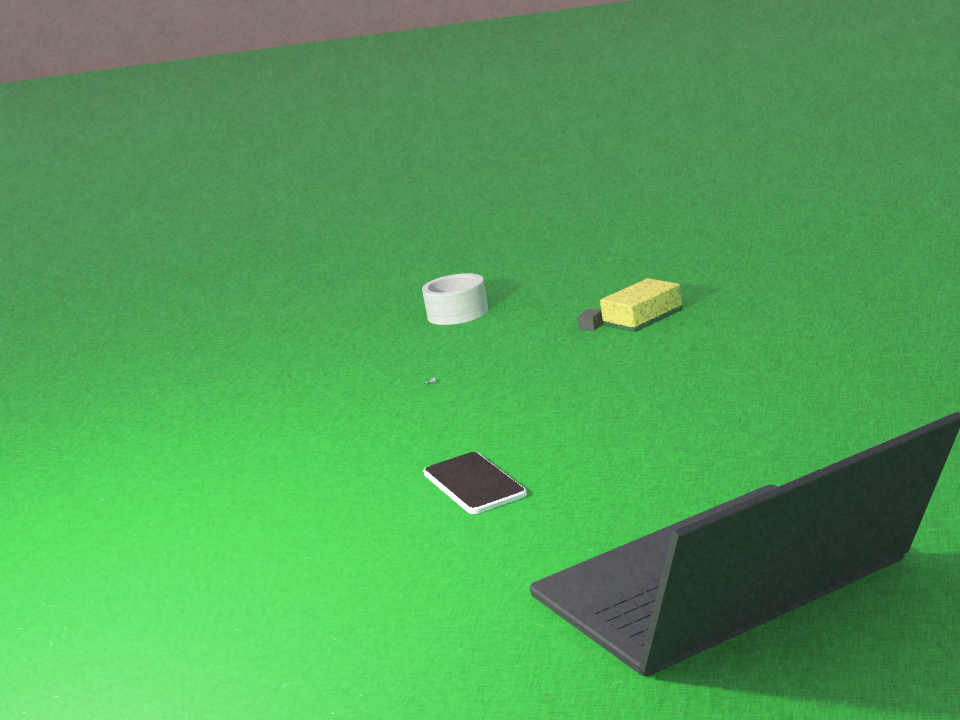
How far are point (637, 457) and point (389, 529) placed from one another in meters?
0.30

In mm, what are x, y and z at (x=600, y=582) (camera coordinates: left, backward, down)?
(-116, -1517, 214)

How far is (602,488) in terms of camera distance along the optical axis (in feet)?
5.70

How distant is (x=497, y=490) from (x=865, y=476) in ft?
1.73

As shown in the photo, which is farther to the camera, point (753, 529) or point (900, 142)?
point (900, 142)

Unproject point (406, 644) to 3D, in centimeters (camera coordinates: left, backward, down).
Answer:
(6.9, -149.2, 26.9)

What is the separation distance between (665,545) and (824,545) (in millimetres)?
219

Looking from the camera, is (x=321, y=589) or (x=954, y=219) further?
(x=954, y=219)

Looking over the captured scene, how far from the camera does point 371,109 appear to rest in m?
4.05

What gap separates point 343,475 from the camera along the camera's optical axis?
1890 mm

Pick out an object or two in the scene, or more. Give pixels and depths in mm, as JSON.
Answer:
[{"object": "laptop", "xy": [753, 554], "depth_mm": 1323}, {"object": "sponge", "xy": [641, 305], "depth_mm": 2184}]

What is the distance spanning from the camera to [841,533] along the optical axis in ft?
4.54

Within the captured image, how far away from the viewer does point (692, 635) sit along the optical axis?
4.480ft

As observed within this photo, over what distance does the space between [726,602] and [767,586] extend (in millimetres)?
45

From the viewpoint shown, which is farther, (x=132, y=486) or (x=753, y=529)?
(x=132, y=486)

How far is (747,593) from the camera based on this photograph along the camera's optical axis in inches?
53.79

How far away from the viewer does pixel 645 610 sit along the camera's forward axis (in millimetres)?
1454

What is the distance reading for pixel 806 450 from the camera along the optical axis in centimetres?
174.3
